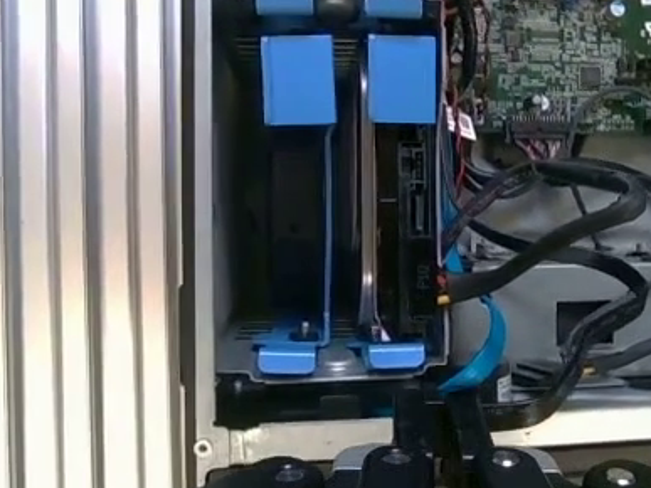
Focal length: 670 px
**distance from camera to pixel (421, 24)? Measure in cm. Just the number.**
19.5

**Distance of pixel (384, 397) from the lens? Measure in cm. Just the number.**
19.4

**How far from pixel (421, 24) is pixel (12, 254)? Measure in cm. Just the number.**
24.2

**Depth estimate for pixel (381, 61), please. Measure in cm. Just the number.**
19.3

